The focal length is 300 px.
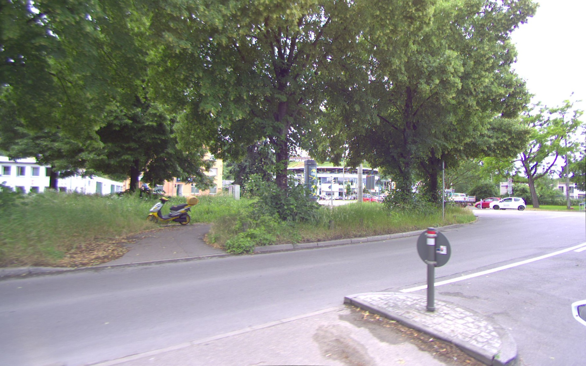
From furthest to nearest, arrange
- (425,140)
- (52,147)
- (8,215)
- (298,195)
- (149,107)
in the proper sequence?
1. (52,147)
2. (149,107)
3. (425,140)
4. (298,195)
5. (8,215)

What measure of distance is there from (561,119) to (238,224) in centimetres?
4399

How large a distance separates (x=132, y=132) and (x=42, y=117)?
7027 mm

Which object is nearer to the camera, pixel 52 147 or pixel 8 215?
pixel 8 215

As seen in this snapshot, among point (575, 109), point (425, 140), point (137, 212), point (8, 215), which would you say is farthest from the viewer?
point (575, 109)

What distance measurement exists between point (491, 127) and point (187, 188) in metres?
52.2

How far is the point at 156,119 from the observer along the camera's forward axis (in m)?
17.0

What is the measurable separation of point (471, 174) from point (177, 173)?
58.1 m

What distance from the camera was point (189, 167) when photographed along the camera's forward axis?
22679 millimetres

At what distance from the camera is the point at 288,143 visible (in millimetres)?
11513

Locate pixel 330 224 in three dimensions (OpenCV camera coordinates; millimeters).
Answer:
(1166, 1241, 9916)

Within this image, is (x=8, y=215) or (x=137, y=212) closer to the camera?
(x=8, y=215)

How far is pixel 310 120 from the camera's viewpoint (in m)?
11.2

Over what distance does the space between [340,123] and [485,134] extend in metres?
12.0

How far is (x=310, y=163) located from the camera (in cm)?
3362

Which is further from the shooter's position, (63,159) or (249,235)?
(63,159)

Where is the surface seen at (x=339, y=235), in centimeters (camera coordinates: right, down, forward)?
(144, 156, 968)

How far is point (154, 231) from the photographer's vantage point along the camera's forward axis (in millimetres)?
9939

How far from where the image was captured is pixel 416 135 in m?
15.5

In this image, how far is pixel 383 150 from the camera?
52.3ft

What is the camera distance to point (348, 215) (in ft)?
33.9

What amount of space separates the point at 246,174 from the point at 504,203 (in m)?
29.5

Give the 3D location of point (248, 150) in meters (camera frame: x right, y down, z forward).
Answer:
(-4.46, -3.20, 28.83)
